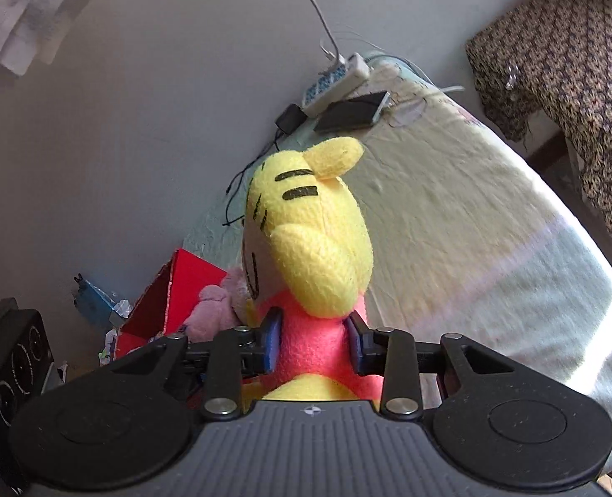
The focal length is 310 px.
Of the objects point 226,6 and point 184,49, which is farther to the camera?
point 184,49

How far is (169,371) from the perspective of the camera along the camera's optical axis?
7.0 centimetres

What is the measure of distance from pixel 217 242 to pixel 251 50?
1.456 ft

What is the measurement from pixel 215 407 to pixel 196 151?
77.8 centimetres

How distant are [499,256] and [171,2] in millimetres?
742

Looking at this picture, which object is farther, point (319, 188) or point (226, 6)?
point (226, 6)

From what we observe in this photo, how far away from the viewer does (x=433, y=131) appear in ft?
1.10

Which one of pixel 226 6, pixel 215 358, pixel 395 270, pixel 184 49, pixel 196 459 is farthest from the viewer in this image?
pixel 184 49

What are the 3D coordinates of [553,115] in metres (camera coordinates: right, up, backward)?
(0.426, 0.228, -0.369)

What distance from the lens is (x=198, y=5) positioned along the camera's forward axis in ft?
1.58

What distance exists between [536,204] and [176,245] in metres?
0.96

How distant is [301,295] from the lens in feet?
0.40

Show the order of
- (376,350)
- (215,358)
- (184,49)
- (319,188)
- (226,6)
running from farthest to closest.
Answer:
(184,49), (226,6), (319,188), (376,350), (215,358)

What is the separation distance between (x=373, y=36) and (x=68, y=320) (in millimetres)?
1690

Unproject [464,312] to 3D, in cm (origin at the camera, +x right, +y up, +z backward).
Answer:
(12.5, -5.1, -21.9)

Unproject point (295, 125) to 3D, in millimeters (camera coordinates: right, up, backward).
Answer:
(-25, 273, -654)

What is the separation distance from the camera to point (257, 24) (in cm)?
53.7

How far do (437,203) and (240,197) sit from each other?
516 millimetres

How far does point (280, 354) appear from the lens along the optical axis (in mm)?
122

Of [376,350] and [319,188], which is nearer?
[376,350]

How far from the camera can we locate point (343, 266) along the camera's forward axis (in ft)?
0.40

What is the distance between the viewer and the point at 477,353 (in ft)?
0.25

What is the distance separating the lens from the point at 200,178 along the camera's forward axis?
79.0 centimetres
